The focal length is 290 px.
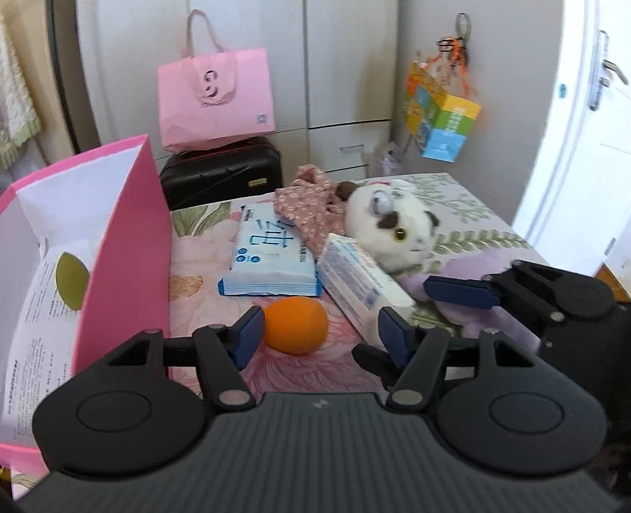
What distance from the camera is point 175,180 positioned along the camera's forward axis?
70.1cm

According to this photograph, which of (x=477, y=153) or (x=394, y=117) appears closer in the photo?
(x=477, y=153)

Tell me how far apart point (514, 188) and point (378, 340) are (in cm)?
62.3

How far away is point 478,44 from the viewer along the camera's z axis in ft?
1.800

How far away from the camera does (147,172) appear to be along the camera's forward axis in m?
0.233

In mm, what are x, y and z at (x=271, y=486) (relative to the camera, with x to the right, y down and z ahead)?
(-8, 40, 36)

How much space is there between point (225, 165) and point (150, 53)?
0.441m

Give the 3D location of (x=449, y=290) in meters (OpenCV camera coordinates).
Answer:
(0.089, 0.032, 0.186)

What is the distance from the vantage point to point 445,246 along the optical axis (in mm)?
288

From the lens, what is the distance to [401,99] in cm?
97.2

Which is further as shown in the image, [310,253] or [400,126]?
[400,126]

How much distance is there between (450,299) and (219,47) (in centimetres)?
88.8

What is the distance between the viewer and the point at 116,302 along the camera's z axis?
0.404 ft

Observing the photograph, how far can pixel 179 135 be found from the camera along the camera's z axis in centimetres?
68.9

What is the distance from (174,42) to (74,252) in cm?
70.9

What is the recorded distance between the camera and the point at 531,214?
61.2 centimetres

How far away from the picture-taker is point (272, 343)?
0.189 m

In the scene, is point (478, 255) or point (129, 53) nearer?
point (478, 255)

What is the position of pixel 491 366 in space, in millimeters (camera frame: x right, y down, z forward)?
(48, 34, 66)

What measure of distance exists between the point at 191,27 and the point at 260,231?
770mm

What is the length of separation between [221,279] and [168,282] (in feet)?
0.183

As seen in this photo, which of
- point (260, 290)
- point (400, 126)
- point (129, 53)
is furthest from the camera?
point (400, 126)

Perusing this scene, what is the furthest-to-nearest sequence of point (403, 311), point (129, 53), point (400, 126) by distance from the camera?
point (400, 126) → point (129, 53) → point (403, 311)
